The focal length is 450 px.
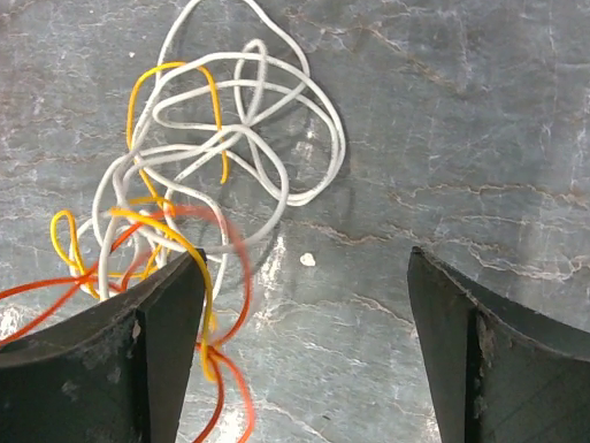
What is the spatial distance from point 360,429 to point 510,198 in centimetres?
12.3

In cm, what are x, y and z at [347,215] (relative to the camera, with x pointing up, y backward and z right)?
(0.3, -19.8, 2.3)

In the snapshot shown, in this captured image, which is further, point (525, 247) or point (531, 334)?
point (525, 247)

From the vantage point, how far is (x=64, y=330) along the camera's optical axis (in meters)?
0.09

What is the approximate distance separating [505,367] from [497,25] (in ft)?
0.47

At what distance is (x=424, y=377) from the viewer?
0.639 ft

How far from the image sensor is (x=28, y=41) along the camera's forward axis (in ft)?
0.81

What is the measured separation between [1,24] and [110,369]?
0.840 ft

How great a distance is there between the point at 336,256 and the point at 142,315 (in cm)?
11.7

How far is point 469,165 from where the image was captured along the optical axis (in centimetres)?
17.8

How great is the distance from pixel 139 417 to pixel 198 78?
163mm

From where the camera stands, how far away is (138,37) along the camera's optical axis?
22.4 centimetres

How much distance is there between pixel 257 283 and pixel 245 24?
12.1 centimetres

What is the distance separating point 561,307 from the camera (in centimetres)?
17.3

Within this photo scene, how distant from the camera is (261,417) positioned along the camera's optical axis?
0.23m

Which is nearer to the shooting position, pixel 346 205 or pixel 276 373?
pixel 346 205

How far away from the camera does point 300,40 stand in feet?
0.64

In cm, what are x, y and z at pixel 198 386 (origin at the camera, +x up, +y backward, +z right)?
(-8.5, -23.6, -5.0)

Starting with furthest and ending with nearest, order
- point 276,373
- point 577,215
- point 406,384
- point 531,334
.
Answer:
point 276,373 → point 406,384 → point 577,215 → point 531,334

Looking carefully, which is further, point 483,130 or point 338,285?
point 338,285

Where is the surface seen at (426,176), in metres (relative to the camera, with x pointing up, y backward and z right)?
(0.019, -0.185, 0.055)

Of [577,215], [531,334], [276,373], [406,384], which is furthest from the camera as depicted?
[276,373]

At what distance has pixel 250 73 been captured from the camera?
20.6 cm
